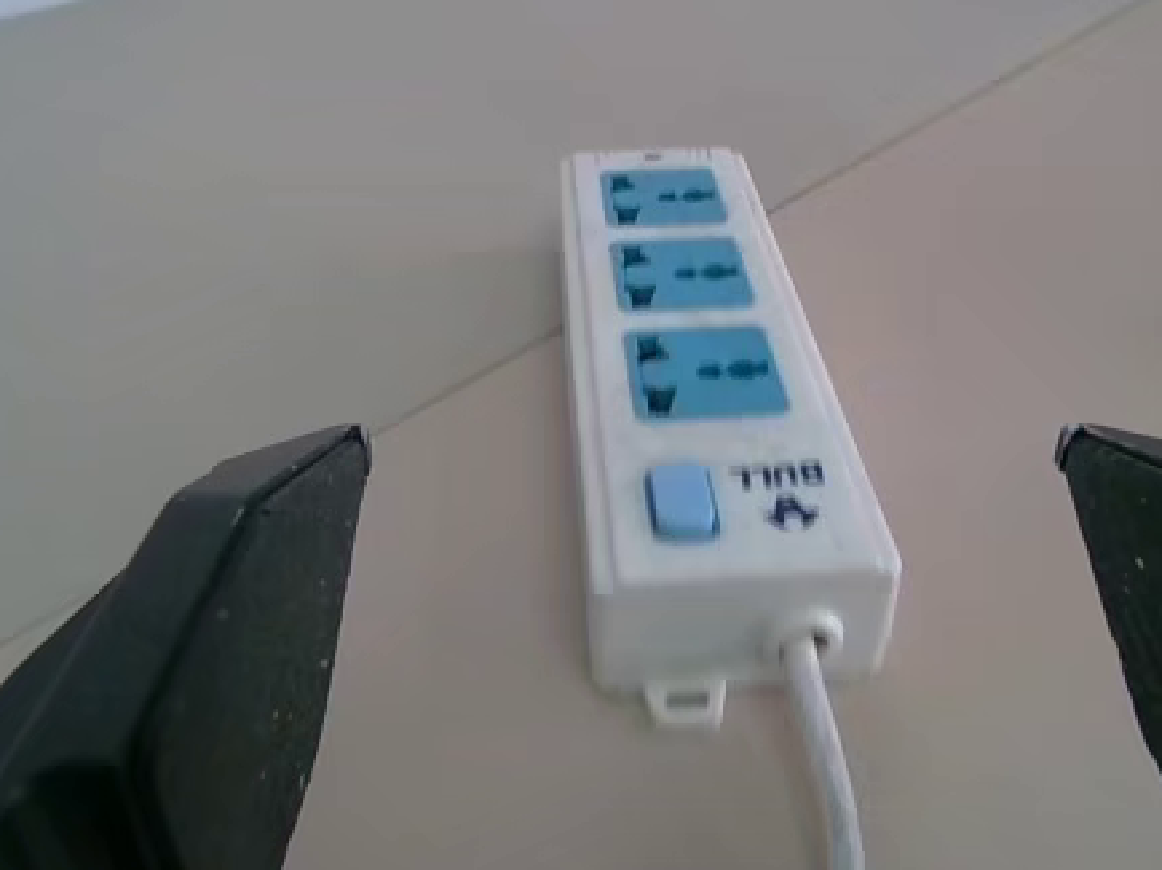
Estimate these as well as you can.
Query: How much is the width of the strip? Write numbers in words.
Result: Fifty-five millimetres
